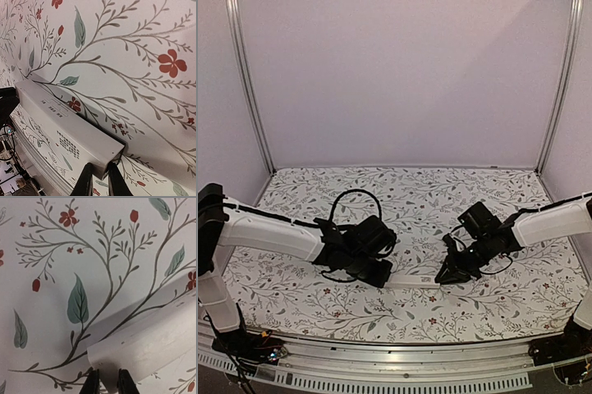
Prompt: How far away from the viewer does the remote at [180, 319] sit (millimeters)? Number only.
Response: 100

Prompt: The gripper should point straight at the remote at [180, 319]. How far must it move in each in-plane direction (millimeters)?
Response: right 42, then up 26

